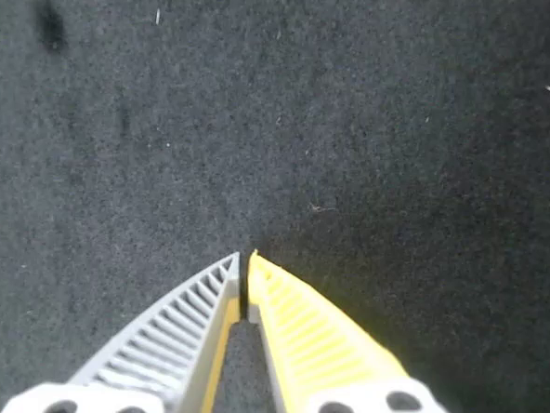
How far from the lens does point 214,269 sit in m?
0.118

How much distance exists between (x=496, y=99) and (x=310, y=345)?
93 mm

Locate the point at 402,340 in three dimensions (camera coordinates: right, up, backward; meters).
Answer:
(0.038, -0.040, -0.129)

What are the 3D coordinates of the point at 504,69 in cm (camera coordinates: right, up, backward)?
(6.9, 4.1, -12.9)

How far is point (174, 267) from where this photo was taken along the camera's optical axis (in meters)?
0.142

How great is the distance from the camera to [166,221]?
0.469 feet

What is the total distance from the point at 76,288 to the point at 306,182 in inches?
3.46

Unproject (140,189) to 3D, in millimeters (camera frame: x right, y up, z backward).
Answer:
(-46, 6, -145)

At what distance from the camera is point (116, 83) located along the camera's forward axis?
5.85 inches

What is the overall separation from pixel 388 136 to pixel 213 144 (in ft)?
0.188

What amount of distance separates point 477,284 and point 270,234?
64mm

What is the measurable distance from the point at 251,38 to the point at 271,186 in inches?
1.99

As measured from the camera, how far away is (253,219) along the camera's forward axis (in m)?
0.138

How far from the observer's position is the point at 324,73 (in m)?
0.137

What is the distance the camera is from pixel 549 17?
5.02 inches

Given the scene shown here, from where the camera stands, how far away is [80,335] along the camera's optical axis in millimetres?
146

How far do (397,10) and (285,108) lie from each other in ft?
0.152

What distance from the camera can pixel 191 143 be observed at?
0.469ft
